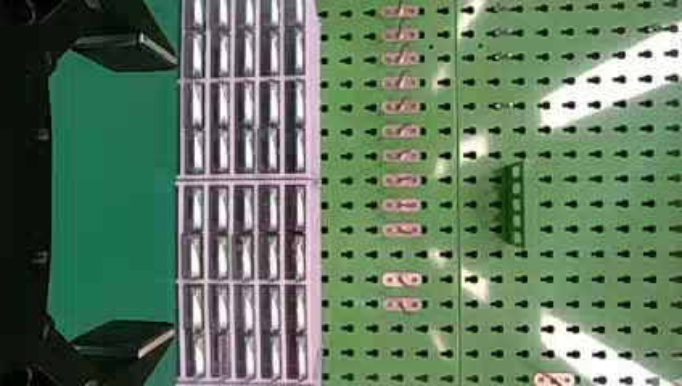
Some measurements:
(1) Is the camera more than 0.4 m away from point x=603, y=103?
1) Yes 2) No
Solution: 1) Yes
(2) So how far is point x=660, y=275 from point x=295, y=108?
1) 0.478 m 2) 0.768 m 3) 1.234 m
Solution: 2) 0.768 m
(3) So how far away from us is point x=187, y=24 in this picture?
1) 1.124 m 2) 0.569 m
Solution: 2) 0.569 m
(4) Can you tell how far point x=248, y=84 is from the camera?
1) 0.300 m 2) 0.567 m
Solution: 2) 0.567 m
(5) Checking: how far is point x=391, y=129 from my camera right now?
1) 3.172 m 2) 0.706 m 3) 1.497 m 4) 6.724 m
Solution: 2) 0.706 m
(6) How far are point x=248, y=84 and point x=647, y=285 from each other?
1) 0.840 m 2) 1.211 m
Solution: 1) 0.840 m
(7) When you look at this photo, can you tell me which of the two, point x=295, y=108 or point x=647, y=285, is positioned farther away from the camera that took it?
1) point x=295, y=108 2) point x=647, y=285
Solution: 2) point x=647, y=285
